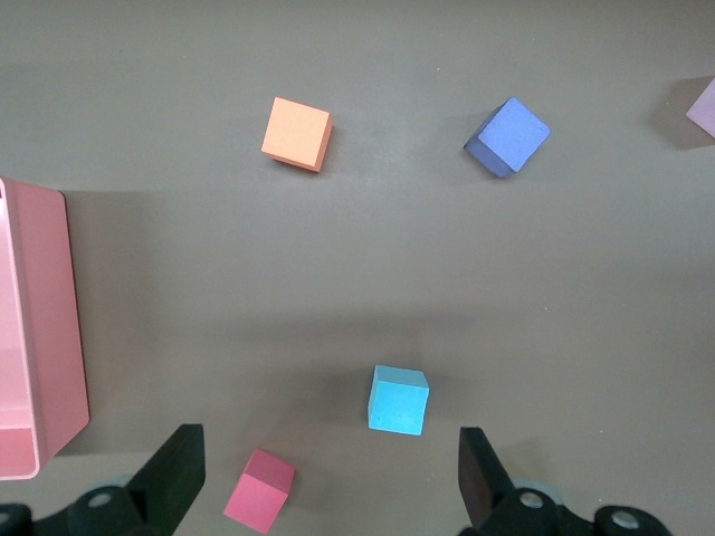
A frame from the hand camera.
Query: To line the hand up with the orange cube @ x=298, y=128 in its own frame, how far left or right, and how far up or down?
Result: left: 56 mm and up: 187 mm
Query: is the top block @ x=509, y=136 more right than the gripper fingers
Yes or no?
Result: yes
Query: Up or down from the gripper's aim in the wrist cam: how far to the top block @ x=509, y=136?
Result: up: 181 mm
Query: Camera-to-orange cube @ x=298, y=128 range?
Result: roughly 454 mm
